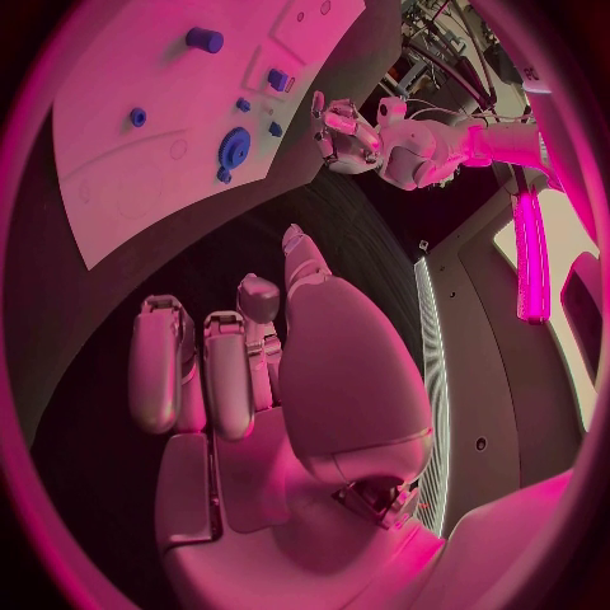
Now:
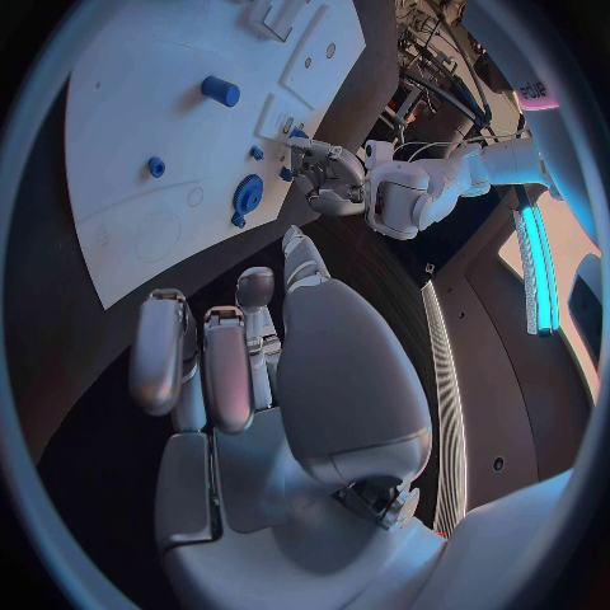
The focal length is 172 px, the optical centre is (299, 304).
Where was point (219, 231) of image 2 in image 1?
[203, 186]
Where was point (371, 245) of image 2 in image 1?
[366, 216]
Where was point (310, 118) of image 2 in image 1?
[302, 73]
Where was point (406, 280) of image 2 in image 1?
[399, 254]
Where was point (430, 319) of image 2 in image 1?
[421, 295]
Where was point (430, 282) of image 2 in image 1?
[423, 259]
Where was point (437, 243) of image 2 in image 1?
[433, 221]
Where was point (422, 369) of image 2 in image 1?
[411, 345]
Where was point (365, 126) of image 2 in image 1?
[363, 90]
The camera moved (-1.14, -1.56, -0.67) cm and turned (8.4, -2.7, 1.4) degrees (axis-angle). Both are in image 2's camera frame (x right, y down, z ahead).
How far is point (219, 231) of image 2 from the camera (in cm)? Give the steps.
Match in image 1: (203, 186)
Lens distortion: too large to triangulate
Estimated depth ~ 26.5 cm
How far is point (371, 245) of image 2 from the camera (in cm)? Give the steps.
Match in image 1: (366, 216)
Lens distortion: too large to triangulate
Estimated depth ~ 211.8 cm
